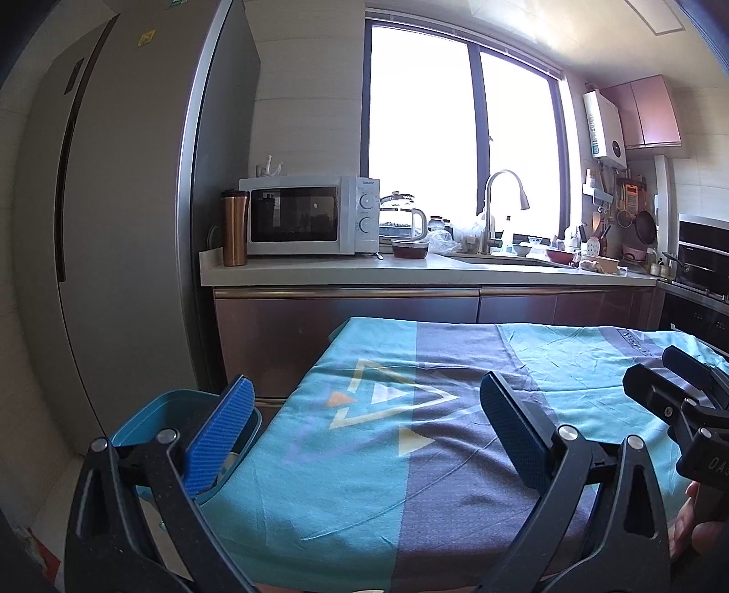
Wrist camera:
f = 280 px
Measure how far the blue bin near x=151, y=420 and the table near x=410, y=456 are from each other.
36.6 cm

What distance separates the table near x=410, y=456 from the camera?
21.4 cm

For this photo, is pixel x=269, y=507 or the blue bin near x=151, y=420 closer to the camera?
pixel x=269, y=507

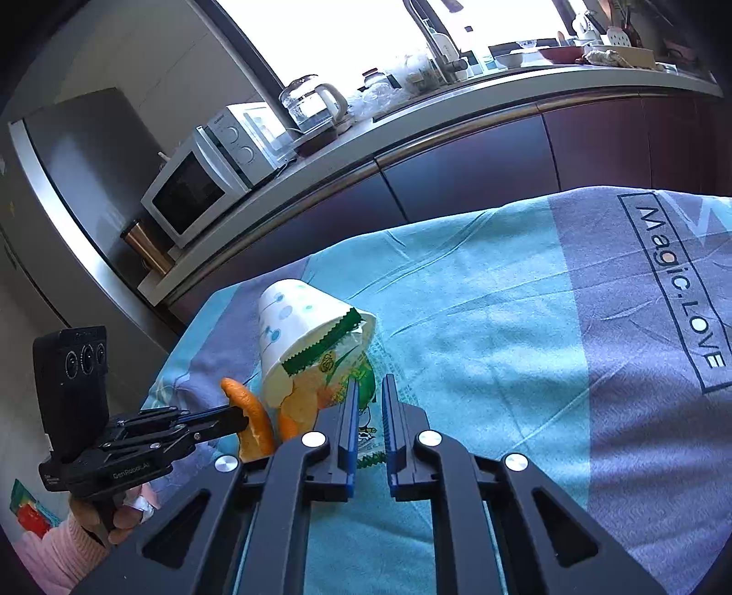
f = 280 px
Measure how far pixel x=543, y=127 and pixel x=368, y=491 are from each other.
60.2 cm

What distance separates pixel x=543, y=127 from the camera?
36.1 cm

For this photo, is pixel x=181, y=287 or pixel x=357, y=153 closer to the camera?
pixel x=357, y=153

